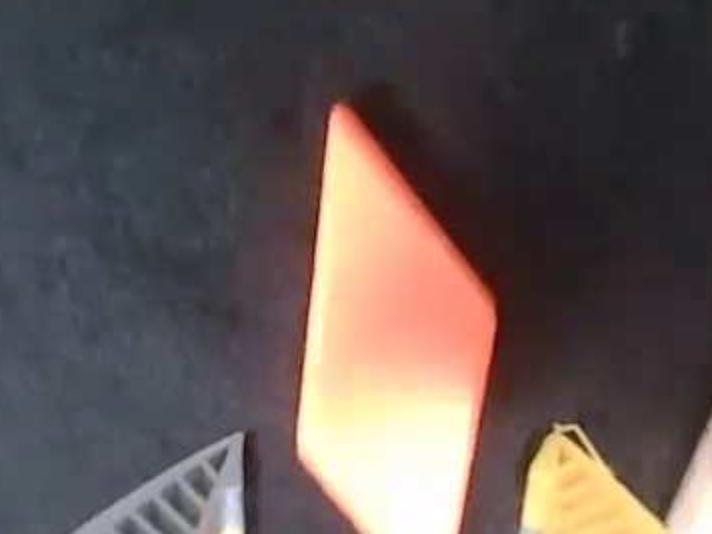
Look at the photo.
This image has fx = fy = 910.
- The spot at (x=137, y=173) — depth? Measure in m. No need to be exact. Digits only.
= 0.12
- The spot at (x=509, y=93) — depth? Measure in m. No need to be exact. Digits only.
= 0.11
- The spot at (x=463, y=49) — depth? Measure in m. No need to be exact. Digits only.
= 0.11
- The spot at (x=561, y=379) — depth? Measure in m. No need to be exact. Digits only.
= 0.12
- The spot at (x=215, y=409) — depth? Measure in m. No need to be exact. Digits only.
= 0.13
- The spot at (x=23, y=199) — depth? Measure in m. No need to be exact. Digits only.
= 0.13
